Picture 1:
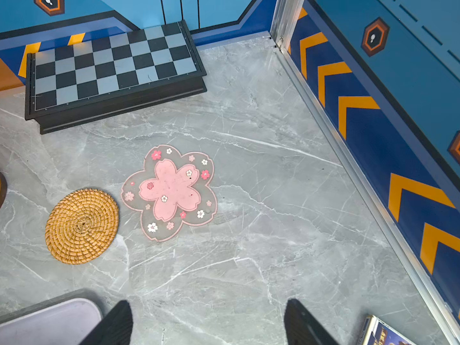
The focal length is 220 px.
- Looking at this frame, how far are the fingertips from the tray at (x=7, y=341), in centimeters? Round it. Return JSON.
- {"result_cm": 33}
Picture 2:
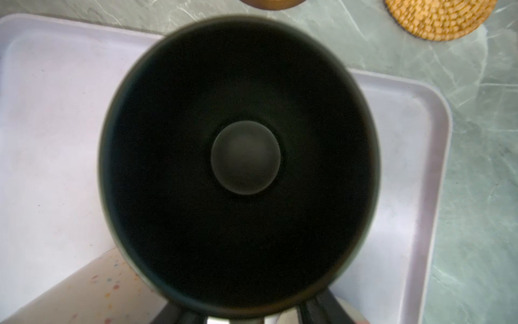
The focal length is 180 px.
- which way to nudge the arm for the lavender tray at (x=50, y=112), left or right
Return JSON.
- {"result": "left"}
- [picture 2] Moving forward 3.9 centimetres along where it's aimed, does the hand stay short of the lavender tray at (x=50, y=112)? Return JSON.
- {"result": true}
